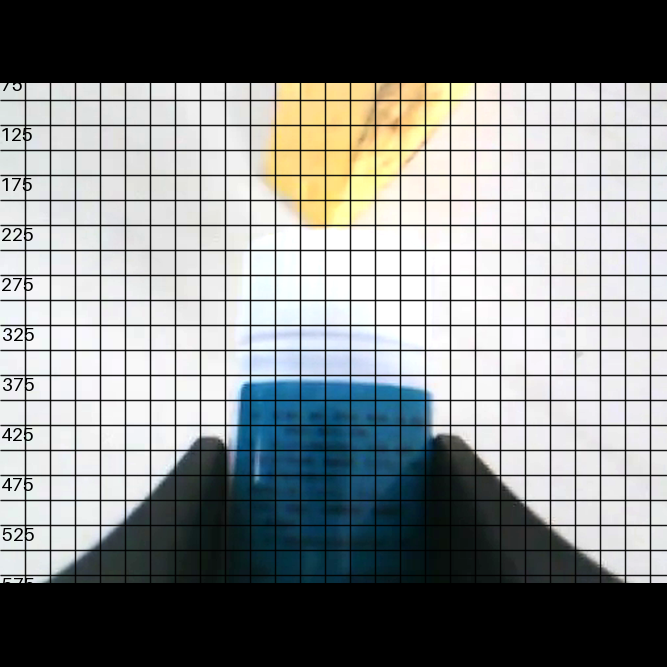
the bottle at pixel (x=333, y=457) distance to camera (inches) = 3.7
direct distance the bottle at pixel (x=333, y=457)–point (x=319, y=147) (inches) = 4.7
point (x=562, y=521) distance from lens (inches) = 6.3
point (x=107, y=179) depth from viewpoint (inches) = 9.4
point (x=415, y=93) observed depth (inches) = 6.9
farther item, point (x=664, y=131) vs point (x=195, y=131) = point (x=195, y=131)
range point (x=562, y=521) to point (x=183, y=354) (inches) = 4.8
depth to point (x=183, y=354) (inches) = 8.3
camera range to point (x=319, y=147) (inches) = 7.4
